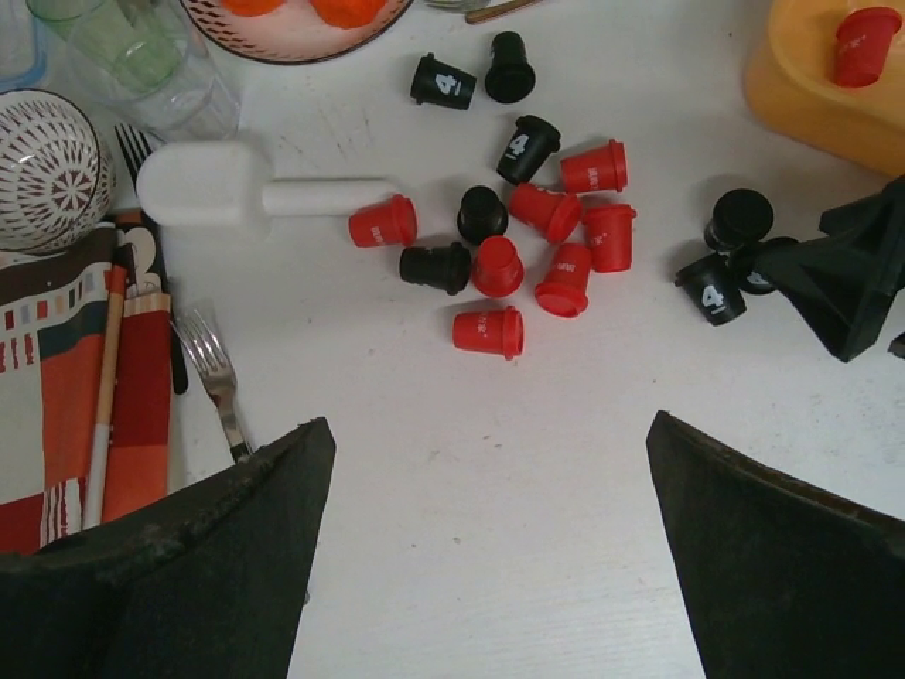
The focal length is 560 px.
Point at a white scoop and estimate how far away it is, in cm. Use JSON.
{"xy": [195, 184], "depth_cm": 38.0}
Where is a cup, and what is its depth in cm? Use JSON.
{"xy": [156, 74], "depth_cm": 39.5}
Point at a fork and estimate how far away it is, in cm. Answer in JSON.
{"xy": [205, 350], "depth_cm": 40.0}
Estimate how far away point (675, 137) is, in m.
0.403
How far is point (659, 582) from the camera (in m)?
0.353
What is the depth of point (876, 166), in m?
0.374
